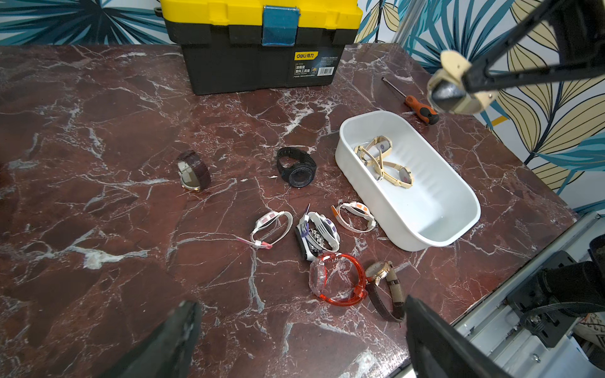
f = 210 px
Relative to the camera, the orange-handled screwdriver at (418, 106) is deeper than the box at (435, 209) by 0.146 m.
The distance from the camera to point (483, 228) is 0.404 m.
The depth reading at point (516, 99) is 0.569 m.
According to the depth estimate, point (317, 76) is 0.503 m from the camera.
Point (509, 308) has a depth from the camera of 0.329 m.
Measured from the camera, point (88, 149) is 0.323 m away.
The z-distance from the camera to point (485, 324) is 0.310 m.
